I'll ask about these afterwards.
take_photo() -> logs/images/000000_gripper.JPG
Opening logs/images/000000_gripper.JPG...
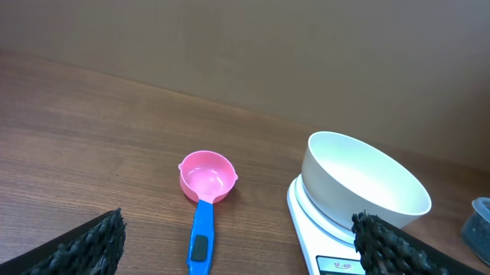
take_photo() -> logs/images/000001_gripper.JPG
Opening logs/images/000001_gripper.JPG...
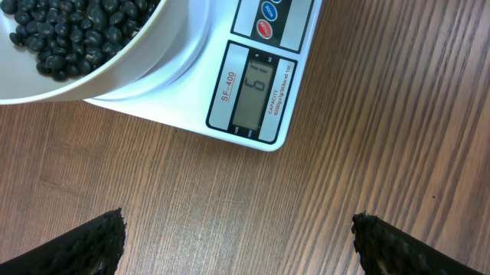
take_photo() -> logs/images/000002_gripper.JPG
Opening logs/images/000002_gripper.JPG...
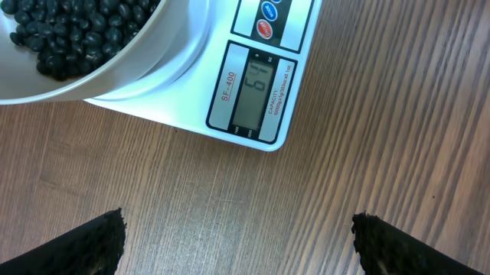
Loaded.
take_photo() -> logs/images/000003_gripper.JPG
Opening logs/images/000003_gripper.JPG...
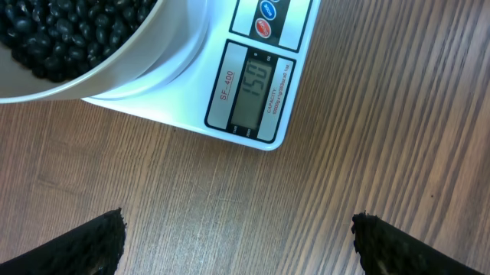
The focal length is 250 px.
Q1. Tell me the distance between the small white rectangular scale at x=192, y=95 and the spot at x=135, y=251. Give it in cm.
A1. 14.1 centimeters

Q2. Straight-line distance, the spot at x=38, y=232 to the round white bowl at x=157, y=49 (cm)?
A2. 19.9 centimeters

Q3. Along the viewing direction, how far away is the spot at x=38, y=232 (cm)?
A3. 21.0 centimeters

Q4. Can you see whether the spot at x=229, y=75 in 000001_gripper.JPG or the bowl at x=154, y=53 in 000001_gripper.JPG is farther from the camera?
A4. The spot at x=229, y=75 in 000001_gripper.JPG

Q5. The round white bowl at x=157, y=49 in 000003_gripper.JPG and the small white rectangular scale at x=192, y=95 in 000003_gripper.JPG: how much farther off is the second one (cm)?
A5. 5.6 centimeters

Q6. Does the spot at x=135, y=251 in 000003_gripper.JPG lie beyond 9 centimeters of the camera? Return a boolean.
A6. True

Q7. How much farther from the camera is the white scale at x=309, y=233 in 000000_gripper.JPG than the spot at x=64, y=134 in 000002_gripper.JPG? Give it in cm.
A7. 9.5 centimeters

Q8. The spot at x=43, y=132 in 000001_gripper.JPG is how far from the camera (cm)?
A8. 21.2 centimeters

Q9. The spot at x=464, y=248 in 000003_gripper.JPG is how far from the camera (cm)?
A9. 20.4 centimeters

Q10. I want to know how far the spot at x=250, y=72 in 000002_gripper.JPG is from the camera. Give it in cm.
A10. 18.8 centimeters

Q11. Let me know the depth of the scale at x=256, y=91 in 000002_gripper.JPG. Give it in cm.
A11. 18.9 centimeters

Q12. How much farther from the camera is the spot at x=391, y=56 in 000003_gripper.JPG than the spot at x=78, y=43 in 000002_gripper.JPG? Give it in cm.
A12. 4.3 centimeters

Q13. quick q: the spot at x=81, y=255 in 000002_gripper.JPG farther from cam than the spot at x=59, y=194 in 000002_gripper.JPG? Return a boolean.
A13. False

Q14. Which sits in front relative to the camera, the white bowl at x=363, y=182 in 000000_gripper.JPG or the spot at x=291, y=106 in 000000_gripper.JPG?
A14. The white bowl at x=363, y=182 in 000000_gripper.JPG

